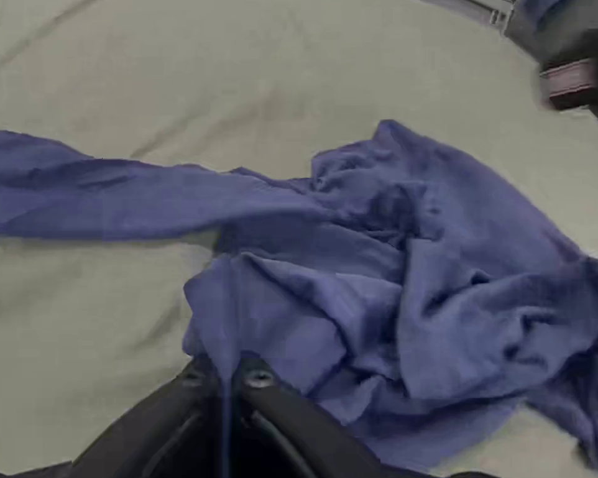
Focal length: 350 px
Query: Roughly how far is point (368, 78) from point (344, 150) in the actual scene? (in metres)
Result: 0.189
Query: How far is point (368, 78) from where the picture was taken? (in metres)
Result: 0.422
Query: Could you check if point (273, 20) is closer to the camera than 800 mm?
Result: Yes
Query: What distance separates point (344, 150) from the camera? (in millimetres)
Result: 295
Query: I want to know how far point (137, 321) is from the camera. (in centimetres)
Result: 17.0
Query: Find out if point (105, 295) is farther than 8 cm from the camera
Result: Yes
